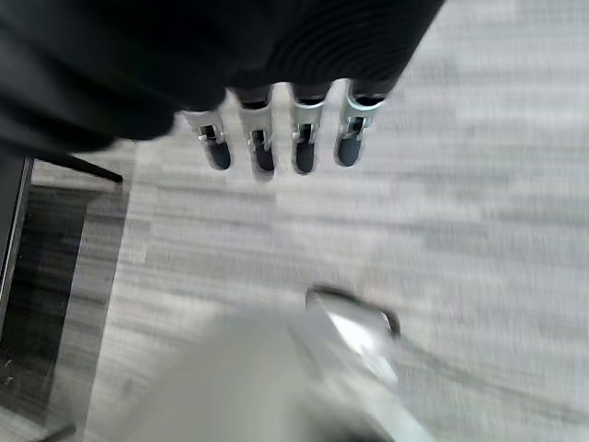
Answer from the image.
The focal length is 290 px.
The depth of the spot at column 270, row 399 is 23.1 centimetres.
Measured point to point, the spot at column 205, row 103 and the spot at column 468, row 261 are 59.9 centimetres apart.
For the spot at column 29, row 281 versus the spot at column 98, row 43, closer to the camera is the spot at column 98, row 43.
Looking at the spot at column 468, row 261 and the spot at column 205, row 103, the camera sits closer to the spot at column 205, row 103.
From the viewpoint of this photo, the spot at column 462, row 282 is 53.3 centimetres away.
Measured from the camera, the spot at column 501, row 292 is 51.3 centimetres away.
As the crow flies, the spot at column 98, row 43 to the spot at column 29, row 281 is 111.0 centimetres.
